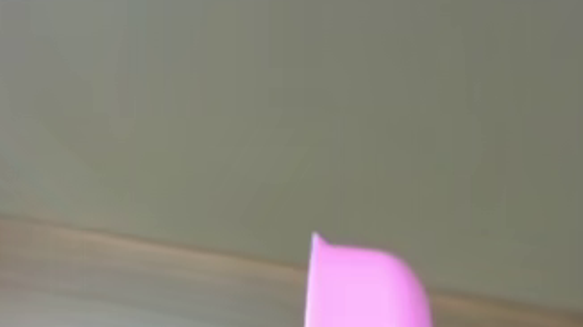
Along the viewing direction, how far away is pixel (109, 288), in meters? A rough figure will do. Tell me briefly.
The estimated depth of pixel (109, 288) from the camera is 0.68 m.
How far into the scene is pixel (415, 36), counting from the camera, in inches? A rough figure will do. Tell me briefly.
In camera coordinates, pixel (415, 36) has a depth of 16 in.
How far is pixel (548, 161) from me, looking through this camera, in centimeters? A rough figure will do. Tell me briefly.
From where the picture was taken, pixel (548, 161) is about 43 cm away.
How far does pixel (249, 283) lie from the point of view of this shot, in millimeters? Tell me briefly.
In camera coordinates, pixel (249, 283) has a depth of 637 mm.
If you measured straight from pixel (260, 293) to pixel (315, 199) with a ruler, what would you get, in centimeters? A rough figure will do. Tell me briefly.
A string stretched from pixel (260, 293) to pixel (315, 199) would measure 13 cm.
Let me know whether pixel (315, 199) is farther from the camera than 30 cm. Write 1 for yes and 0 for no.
1
